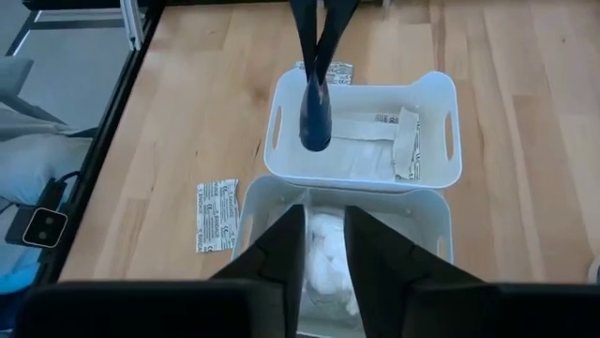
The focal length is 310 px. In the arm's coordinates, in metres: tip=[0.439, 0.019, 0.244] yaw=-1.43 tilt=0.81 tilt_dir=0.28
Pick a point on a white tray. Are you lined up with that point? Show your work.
White tray: pixel (280, 127)
Spot straight below the gripper: (340, 276)
Error right in the image ≈ -0.063 m
Error up in the image ≈ 0.177 m
Image right, in the arm's axes = (cos(yaw), sin(yaw)) = (cos(-1.43), sin(-1.43)) = (0.140, -0.990)
Image up, in the arm's axes = (-sin(yaw), cos(yaw)) = (0.990, 0.140)
Move = error right × image right + error up × image up = -0.063 × (0.140, -0.990) + 0.177 × (0.990, 0.140) = (0.166, 0.087) m
Goal = tip + move = (0.439, 0.019) + (0.166, 0.087) = (0.605, 0.106) m
Length of the move = √(0.166² + 0.087²) = 0.187 m
Lined up (within 0.02 m)? 0.187 ≥ 0.02, so no
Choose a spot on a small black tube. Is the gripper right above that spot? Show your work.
Small black tube: pixel (315, 122)
Spot straight below the gripper: (340, 276)
Error right in the image ≈ -0.011 m
Error up in the image ≈ 0.105 m
Image right, in the arm's axes = (cos(yaw), sin(yaw)) = (cos(-1.43), sin(-1.43)) = (0.140, -0.990)
Image up, in the arm's axes = (-sin(yaw), cos(yaw)) = (0.990, 0.140)
Move = error right × image right + error up × image up = -0.011 × (0.140, -0.990) + 0.105 × (0.990, 0.140) = (0.102, 0.026) m
Goal = tip + move = (0.439, 0.019) + (0.102, 0.026) = (0.541, 0.045) m
Length of the move = √(0.102² + 0.026²) = 0.105 m
Lined up (within 0.02 m)? 0.105 ≥ 0.02, so no
